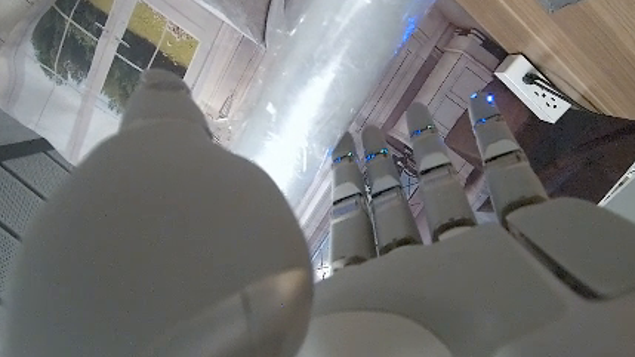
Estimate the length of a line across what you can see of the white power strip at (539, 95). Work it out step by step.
True size ≈ 14.8 cm
Opposite edges: (504, 60), (560, 116)
Apparent size = √((560 - 504)² + (116 - 60)²) = 79 px
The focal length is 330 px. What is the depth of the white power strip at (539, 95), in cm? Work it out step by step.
Depth = focal length · true size / apparent size = 330 · 14.8 / 79 = 61.8 cm
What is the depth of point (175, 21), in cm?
72.2
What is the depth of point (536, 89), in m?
0.637
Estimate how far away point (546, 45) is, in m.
0.516
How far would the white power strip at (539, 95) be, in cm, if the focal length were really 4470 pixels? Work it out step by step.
Depth = focal length · true size / apparent size = 4470 · 14.8 / 79 = 837.4 cm
